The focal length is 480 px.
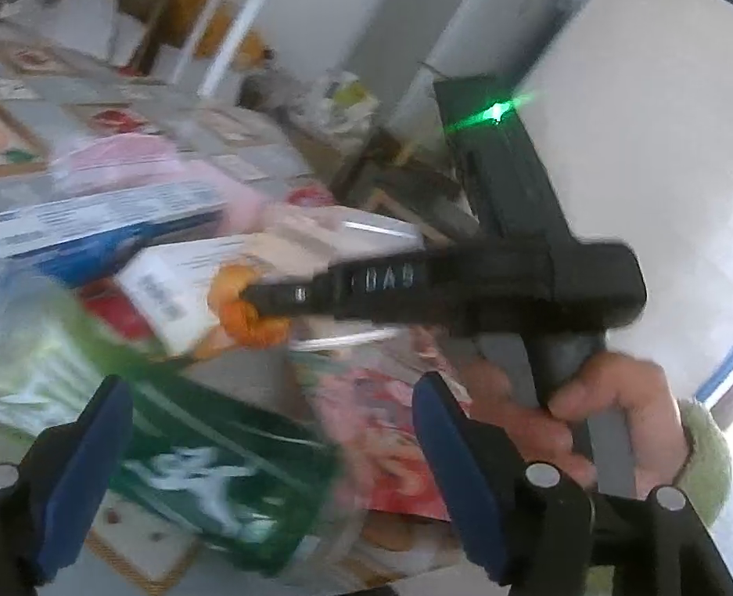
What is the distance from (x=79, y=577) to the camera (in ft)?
0.455

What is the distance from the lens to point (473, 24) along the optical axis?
185.0 cm

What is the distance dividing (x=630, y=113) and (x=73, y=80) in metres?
1.836

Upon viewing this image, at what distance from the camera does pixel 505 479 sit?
0.083 meters

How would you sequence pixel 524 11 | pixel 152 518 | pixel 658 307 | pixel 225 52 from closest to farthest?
pixel 152 518 → pixel 225 52 → pixel 658 307 → pixel 524 11

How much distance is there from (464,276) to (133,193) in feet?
0.771

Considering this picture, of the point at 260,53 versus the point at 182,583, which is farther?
the point at 260,53

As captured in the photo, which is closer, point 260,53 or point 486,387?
point 486,387

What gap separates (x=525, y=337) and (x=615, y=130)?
1838 mm

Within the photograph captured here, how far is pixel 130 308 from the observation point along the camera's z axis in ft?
0.894

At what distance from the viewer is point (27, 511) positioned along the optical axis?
0.060m

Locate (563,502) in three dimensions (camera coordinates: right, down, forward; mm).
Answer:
(36, 36, 75)

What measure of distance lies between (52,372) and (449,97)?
7.24 inches

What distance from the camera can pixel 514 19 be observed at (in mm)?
1901

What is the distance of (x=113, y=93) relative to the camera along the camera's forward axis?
0.528 meters

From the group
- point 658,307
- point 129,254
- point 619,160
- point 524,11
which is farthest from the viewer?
point 524,11

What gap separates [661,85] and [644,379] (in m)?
1.880

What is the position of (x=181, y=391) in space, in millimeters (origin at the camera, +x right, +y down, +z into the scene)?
(-67, 35, 167)

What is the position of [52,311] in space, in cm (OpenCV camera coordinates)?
(-11.2, 0.7, 14.7)

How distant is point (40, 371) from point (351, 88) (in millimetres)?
2237

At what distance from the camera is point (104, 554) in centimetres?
15.3

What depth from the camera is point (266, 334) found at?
0.737ft

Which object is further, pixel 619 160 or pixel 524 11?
pixel 524 11
